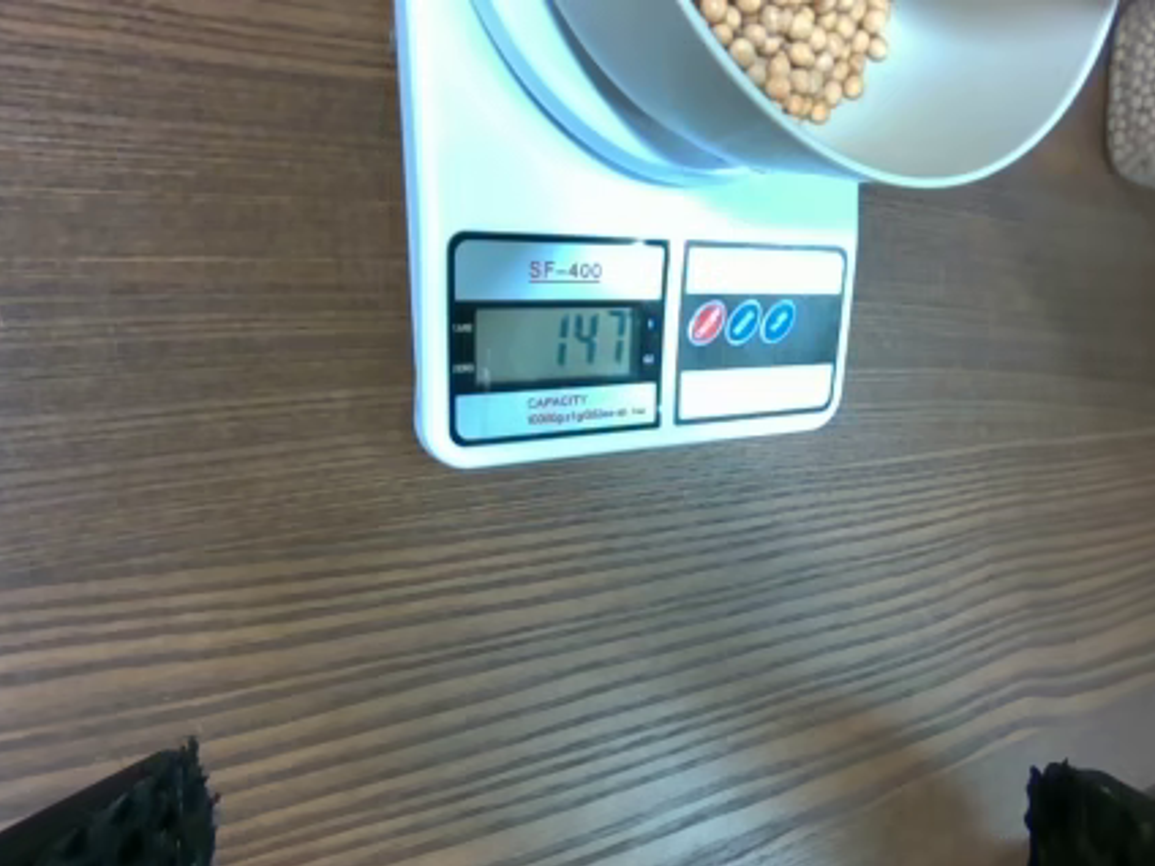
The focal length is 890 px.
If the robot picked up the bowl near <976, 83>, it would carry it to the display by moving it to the left in the frame.
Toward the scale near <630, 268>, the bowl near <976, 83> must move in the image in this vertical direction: down.
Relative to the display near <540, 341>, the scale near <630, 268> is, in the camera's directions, 2.4 centimetres right, 2.3 centimetres up and 1.0 centimetres forward.
